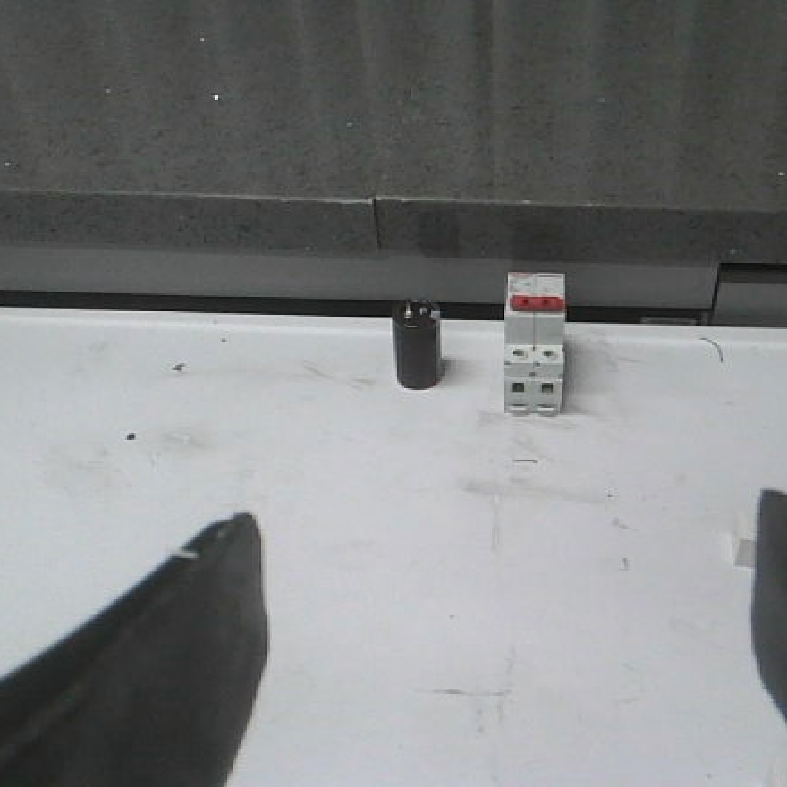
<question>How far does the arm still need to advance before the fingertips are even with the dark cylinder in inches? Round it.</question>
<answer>approx. 16 inches</answer>
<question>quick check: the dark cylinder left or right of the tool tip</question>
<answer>left</answer>
